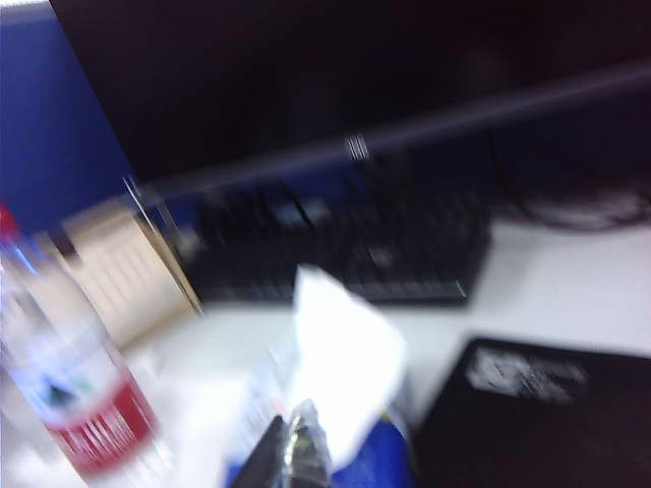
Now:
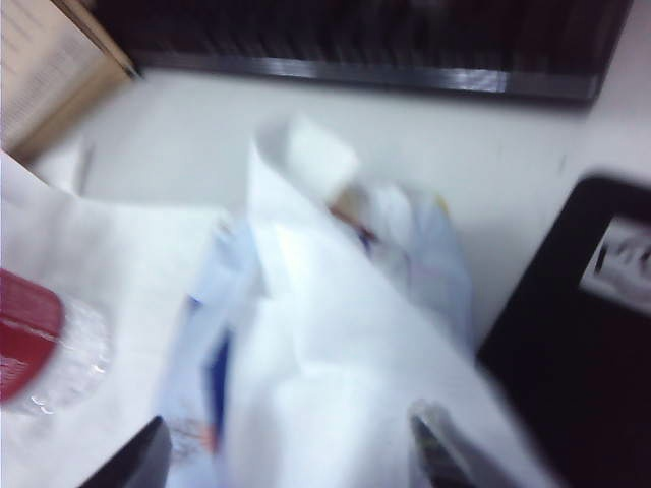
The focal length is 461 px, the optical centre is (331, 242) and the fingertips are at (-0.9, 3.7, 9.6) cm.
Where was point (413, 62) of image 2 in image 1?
[375, 288]
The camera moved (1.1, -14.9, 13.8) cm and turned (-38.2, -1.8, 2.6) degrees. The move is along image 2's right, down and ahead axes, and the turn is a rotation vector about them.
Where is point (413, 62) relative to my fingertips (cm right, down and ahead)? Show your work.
Same point in image 1: (375, 288)
Lens distortion: small
Corrected for the turn = (375, 288) rotated by (38.2, 1.8, -2.6) degrees = (394, -55)
Disparity in y = -55 - 62 = -117 px
Pixels from centre = -55 - 242 = -297 px
Depth = (focal length · move down - pixels from centre · move ahead) / disparity = (461 · (-14.9) - (-297) · 13.8) / (-117) = (-6868.9 - (-4098.6)) / (-117) = -2770.3 / (-117) = 23.7 cm
Right of the camera = (x - centre x) · depth / focal length = (413 - 331) · 23.7 / 461 = 4.2 cm
Down from the camera = (y - centre y) · depth / focal length = (62 - 242) · 23.7 / 461 = -9.3 cm
From the fingertips = (right, down, depth) - fingertips = (4.2, -9.3, 23.7) - (-0.9, 3.7, 9.6) = (5.1, -13.0, 14.1) cm
Between the fingers? no
